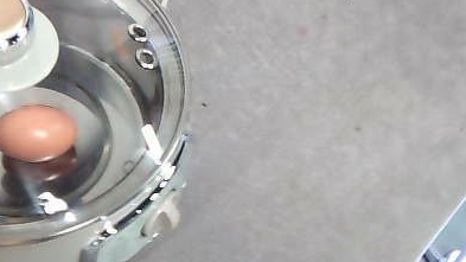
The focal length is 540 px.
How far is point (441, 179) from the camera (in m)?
0.552
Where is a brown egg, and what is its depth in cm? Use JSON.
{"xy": [34, 133], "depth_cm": 38.9}
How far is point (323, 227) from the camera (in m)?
0.504
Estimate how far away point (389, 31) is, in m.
0.625
